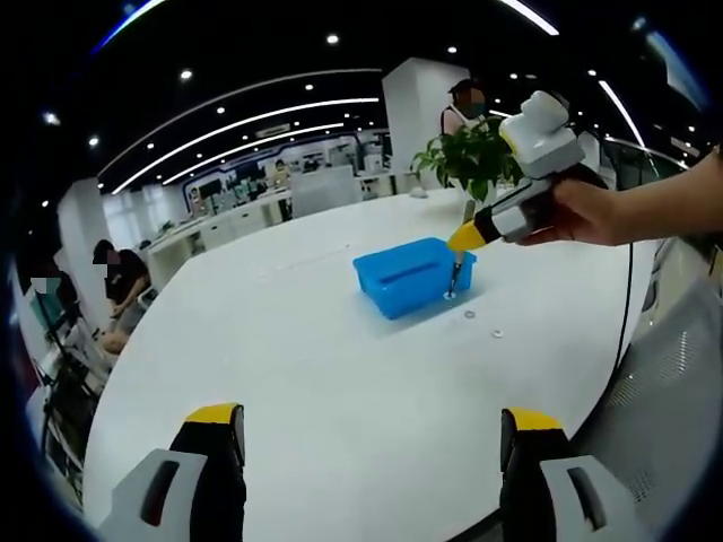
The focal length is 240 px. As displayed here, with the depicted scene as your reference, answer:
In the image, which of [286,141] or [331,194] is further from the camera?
[286,141]

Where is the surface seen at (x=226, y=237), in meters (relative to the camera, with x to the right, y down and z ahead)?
(-1.612, -0.588, 2.203)

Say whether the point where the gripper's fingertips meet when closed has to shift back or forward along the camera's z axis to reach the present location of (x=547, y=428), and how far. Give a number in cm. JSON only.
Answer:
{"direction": "back", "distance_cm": 4.7}

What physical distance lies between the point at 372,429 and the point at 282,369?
0.14 metres

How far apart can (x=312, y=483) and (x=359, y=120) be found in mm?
5698

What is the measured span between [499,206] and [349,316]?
0.836ft

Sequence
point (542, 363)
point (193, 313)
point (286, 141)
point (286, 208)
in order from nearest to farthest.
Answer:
point (542, 363), point (193, 313), point (286, 208), point (286, 141)

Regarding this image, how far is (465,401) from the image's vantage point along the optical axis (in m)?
0.21

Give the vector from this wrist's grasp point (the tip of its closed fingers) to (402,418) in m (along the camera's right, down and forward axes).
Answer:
(0.024, 0.064, 0.091)

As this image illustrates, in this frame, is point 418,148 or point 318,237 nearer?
point 318,237

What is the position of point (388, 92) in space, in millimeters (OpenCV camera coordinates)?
(203, -2865, 2533)

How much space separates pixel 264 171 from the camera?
13.916 ft

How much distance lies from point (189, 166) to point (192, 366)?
5.81m

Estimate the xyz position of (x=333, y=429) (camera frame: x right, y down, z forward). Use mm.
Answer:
(-39, 136, 204)

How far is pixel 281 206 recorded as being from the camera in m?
3.17

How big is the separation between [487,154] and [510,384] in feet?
2.07

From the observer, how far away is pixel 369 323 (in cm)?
33.8

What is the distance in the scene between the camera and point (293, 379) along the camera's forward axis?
0.26m

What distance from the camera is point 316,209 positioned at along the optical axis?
1.50 meters

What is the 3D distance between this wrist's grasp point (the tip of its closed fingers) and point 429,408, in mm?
122

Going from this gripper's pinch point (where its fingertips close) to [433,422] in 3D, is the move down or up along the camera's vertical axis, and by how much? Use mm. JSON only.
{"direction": "down", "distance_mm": 66}

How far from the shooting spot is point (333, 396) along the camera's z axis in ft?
0.78

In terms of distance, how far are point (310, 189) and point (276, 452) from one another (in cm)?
157.3

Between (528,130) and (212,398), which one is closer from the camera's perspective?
(528,130)

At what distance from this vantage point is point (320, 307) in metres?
0.39

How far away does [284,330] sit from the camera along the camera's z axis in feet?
1.15

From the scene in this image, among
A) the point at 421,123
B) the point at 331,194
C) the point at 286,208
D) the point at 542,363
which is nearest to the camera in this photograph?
the point at 542,363
